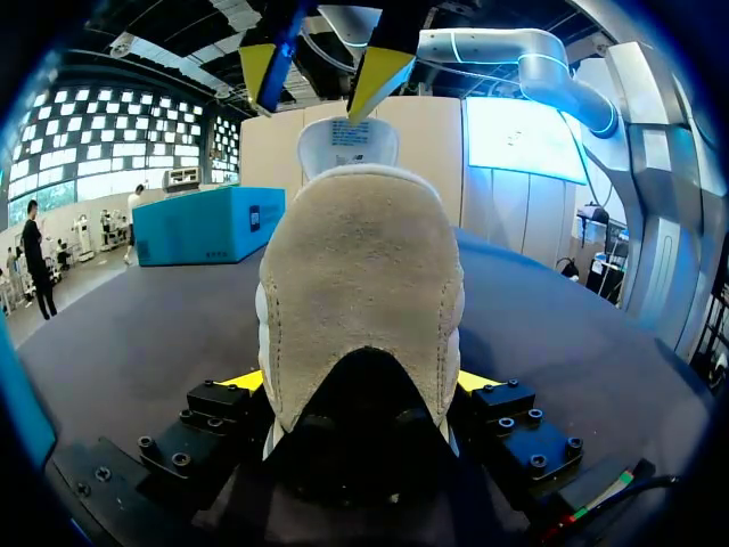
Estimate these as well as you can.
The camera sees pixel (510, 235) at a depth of 2125 mm.
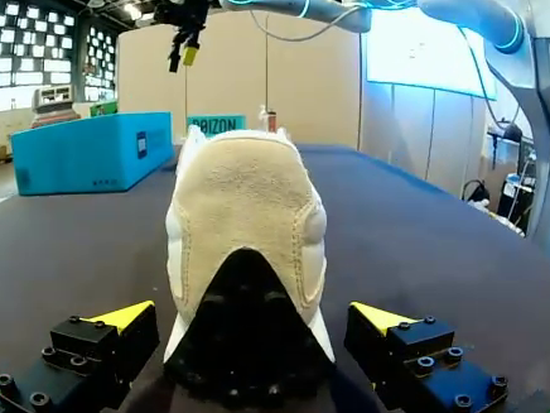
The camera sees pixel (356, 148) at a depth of 2239 mm.
